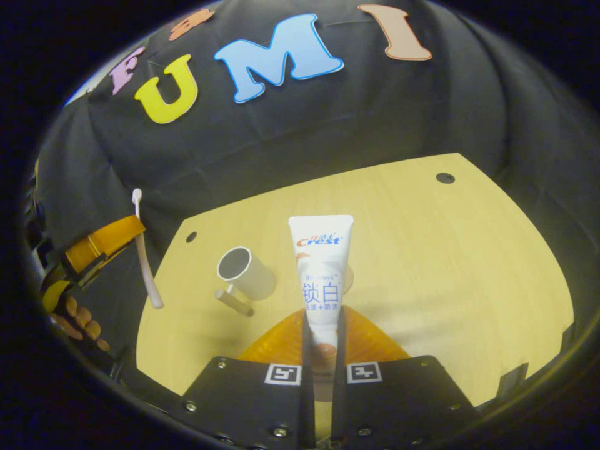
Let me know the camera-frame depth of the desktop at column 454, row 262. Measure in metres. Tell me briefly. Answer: It's about 0.257 m away.
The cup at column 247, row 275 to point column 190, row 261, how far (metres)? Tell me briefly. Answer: It's about 0.318 m.
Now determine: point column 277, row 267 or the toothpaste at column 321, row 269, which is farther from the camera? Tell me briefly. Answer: I think point column 277, row 267.
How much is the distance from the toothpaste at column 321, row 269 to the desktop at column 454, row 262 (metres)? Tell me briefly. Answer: roughly 0.286 m
